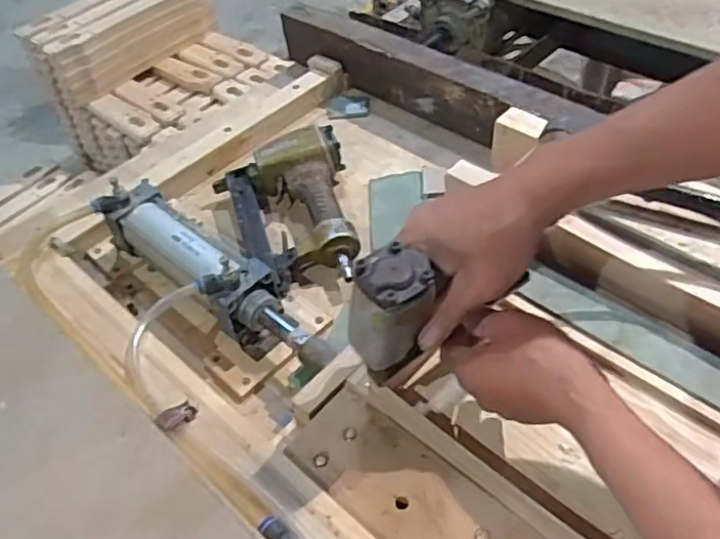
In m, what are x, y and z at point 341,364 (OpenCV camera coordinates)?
(-0.016, 0.081, 0.539)

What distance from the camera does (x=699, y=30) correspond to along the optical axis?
771mm

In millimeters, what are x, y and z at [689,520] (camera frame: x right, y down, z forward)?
(171, 130, 327)

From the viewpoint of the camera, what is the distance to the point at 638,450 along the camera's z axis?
0.361m

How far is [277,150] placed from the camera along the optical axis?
30.14 inches

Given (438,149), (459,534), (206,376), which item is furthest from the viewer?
(438,149)

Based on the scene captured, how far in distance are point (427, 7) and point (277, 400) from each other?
0.641 metres

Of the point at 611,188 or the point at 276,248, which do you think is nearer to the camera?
the point at 611,188

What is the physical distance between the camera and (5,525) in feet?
1.240

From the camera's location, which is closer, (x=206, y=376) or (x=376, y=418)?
(x=376, y=418)

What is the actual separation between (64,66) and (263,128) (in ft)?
3.027

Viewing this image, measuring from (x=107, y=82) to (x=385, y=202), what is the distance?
112.1 cm

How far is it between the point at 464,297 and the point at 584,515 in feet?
0.690

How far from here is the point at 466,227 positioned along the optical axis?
429 millimetres

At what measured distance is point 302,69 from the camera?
3.172ft

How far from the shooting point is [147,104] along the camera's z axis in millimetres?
1582

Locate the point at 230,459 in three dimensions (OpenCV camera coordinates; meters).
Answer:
(-0.097, 0.142, 0.474)

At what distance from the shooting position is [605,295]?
2.114ft

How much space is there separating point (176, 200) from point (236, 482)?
1.398 ft

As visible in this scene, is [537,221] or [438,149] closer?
[537,221]

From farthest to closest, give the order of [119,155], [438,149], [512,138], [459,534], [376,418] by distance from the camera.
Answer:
[119,155] > [438,149] > [512,138] > [376,418] > [459,534]

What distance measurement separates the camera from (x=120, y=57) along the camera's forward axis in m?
1.613

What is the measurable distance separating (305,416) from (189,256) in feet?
0.732
